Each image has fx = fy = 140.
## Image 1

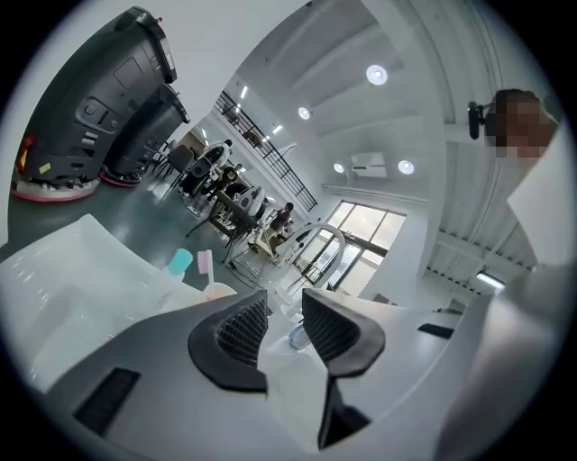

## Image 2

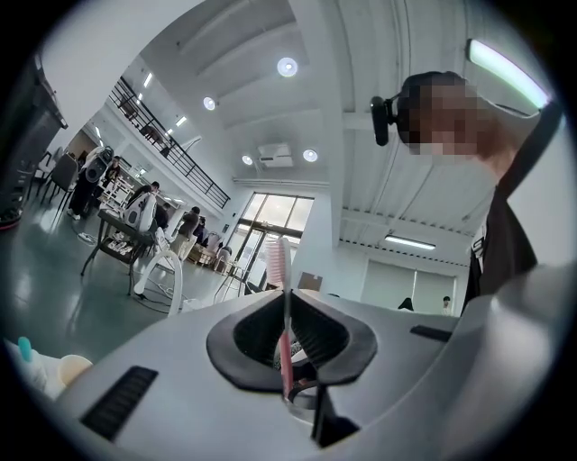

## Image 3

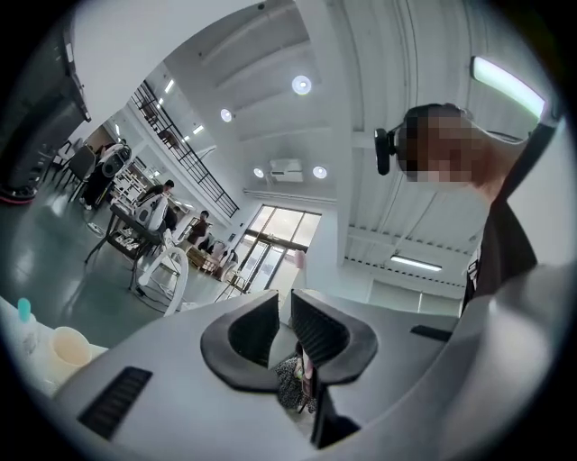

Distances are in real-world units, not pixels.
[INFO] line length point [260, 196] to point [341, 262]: 5.20 metres
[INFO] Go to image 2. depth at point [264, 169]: 6.54 metres
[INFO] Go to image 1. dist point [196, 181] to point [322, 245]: 5.46 metres
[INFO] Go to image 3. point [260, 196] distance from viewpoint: 7.15 metres
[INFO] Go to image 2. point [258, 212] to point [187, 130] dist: 5.54 metres
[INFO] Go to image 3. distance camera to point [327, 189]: 5.86 metres
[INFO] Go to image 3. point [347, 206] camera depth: 2.01 metres
